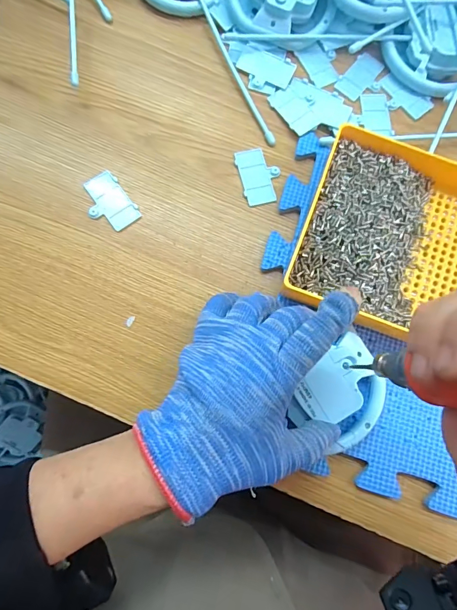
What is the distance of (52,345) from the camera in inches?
12.09

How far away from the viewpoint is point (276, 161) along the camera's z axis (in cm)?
35.1

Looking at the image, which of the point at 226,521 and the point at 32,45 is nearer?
the point at 226,521

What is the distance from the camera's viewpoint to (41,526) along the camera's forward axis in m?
0.20

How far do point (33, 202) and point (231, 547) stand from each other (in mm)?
326

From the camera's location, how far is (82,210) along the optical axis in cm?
33.3

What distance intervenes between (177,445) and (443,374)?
143 millimetres

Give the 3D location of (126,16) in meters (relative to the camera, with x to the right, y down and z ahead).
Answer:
(-0.101, -0.286, 0.383)

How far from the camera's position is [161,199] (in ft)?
1.11

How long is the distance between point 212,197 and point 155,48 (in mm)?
169

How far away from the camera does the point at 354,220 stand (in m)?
0.30

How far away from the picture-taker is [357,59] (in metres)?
0.38

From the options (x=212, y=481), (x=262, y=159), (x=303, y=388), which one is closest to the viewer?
(x=212, y=481)

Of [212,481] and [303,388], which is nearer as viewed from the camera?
[212,481]

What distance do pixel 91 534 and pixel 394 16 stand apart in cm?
47.3

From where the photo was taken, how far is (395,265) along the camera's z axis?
0.995 ft

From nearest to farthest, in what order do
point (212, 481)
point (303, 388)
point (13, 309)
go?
point (212, 481), point (303, 388), point (13, 309)

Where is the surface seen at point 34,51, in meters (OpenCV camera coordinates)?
(-0.189, -0.246, 0.375)

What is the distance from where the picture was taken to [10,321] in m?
0.31

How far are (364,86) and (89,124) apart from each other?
26.4 centimetres

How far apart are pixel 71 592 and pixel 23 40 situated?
466mm

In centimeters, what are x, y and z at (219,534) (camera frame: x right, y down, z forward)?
(-0.7, 18.3, 30.8)
